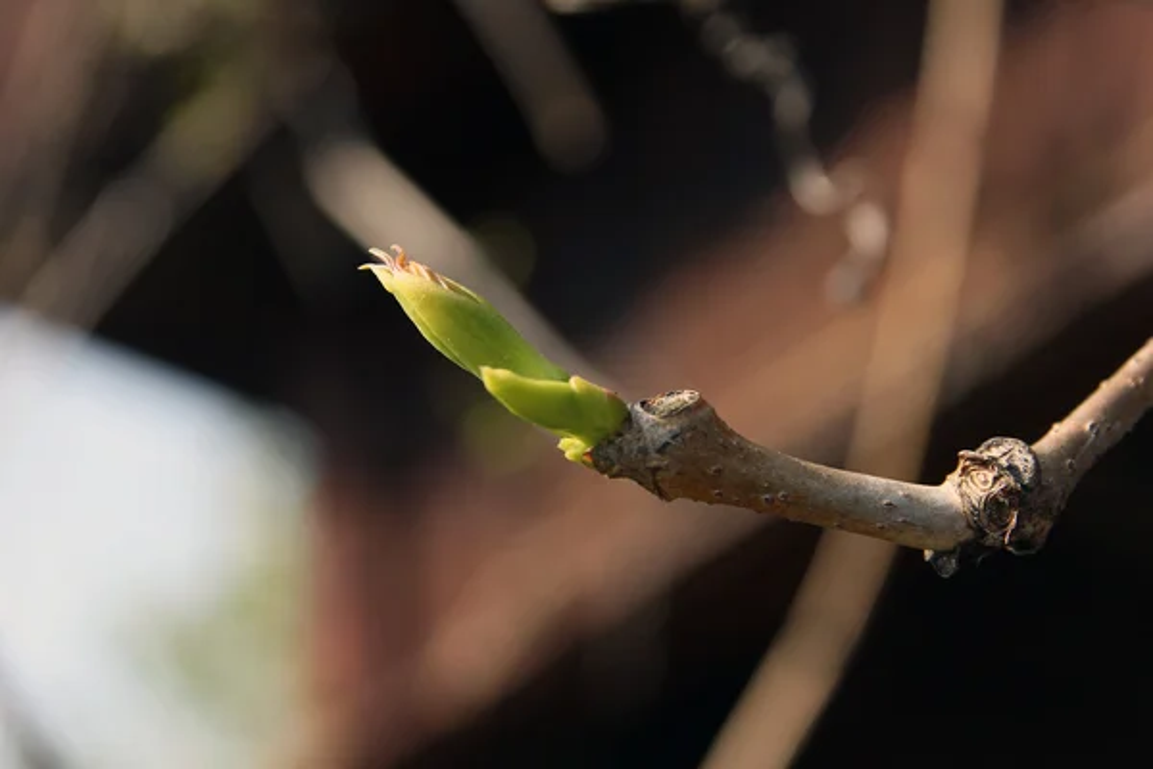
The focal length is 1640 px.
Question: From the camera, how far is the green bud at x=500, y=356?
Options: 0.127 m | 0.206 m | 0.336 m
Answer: 0.127 m

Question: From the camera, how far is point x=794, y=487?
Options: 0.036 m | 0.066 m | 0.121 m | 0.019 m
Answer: 0.121 m

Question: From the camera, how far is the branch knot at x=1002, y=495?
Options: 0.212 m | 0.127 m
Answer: 0.127 m

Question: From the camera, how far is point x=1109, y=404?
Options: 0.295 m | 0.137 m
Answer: 0.137 m

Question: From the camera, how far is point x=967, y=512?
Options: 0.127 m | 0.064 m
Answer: 0.127 m

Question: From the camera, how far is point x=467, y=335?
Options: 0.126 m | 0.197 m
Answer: 0.126 m

